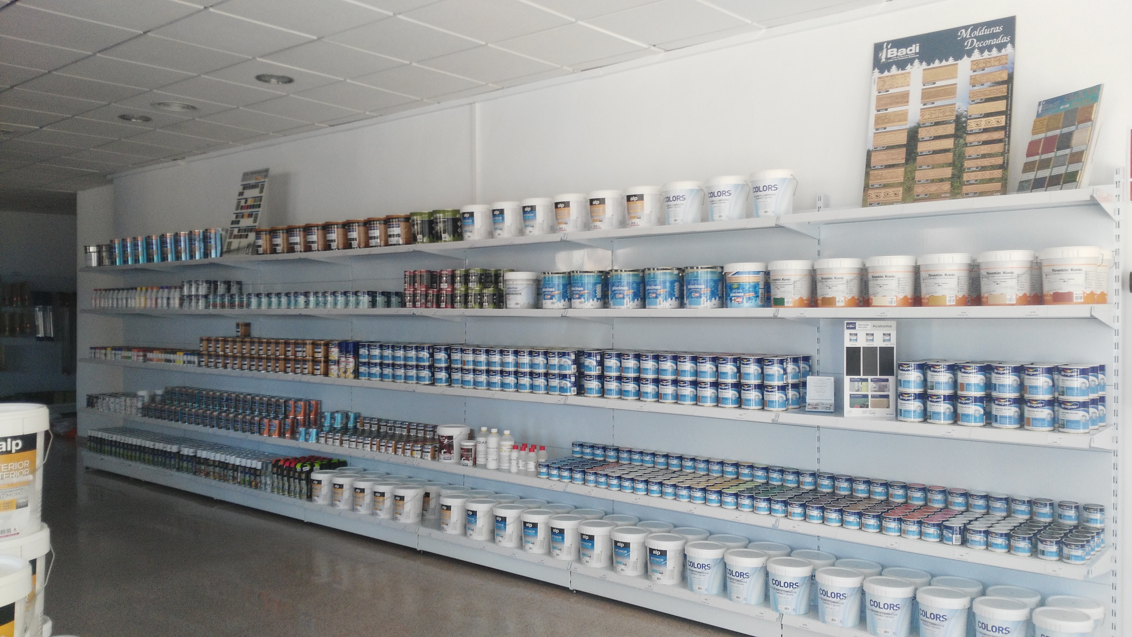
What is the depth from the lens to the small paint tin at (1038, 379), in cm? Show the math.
Opposite edges: (1038, 363), (1039, 398)
Actual size across the view ≈ 13.4 cm
Size in pixels = √((1039 − 1038)² + (398 − 363)²) = 35 px
Focal length ≈ 840 px
Distance from the camera = focal length × actual size / size in pixels = 840 × 13.4 / 35 = 321.6 cm
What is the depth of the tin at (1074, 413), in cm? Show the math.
Opposite edges: (1072, 400), (1072, 433)
Actual size across the view ≈ 12.3 cm
Size in pixels = 433 − 400 = 33 px
Distance from the camera = focal length × actual size / size in pixels = 840 × 12.3 / 33 = 313.1 cm
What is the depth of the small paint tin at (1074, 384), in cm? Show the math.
Opposite edges: (1072, 364), (1072, 399)
Actual size across the view ≈ 13.1 cm
Size in pixels = 399 − 364 = 35 px
Distance from the camera = focal length × actual size / size in pixels = 840 × 13.1 / 35 = 314.4 cm
